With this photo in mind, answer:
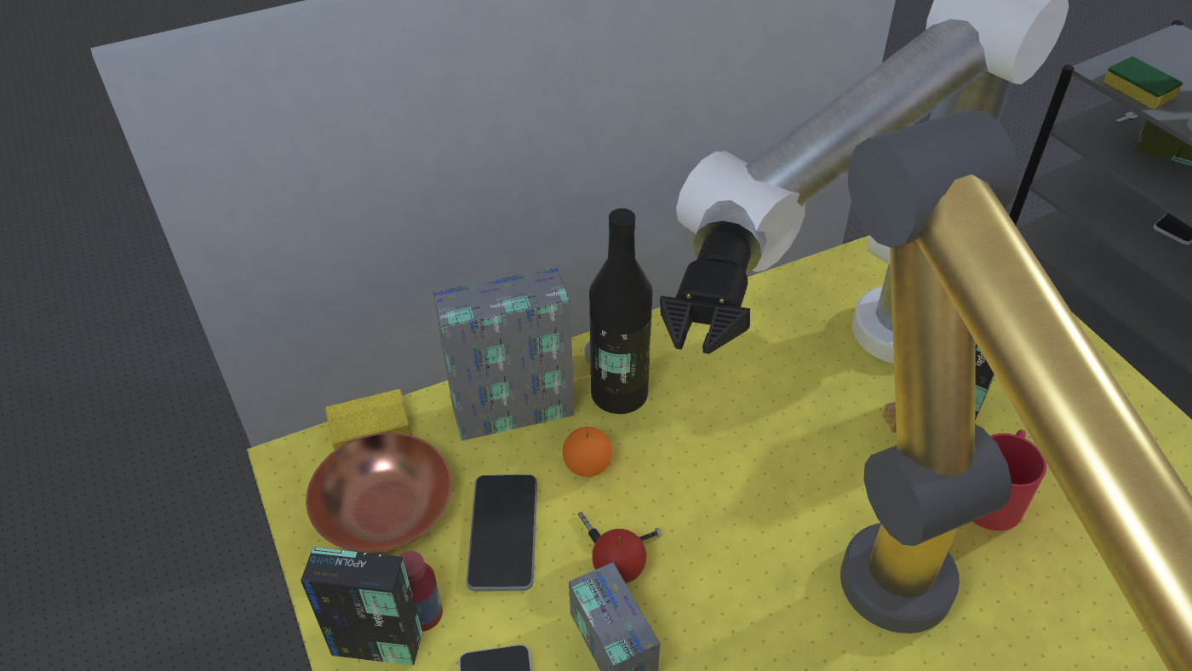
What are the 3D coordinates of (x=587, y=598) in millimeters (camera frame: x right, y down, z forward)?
(-9, 276, 1086)

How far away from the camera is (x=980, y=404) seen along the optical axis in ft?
4.141

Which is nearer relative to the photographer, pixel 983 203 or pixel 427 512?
pixel 983 203

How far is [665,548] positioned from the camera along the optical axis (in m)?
1.208

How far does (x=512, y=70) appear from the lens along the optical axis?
4.597ft

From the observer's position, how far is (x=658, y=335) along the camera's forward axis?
4.737ft

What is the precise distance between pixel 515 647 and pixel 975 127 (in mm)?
697

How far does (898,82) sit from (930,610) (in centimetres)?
56.6

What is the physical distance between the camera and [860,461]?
1.293 metres

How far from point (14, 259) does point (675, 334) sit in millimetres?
2138

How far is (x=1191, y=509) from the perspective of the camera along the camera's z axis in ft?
2.318

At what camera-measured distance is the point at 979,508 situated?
3.281ft

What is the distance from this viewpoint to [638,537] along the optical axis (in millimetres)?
1168

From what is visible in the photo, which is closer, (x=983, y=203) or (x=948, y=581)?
(x=983, y=203)

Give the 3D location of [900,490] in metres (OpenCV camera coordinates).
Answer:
(0.293, 0.150, 0.997)

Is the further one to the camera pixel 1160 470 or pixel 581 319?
pixel 581 319

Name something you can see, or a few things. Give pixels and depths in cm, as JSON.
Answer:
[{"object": "box", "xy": [507, 352], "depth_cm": 122.5}]

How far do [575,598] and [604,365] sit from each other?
310 mm
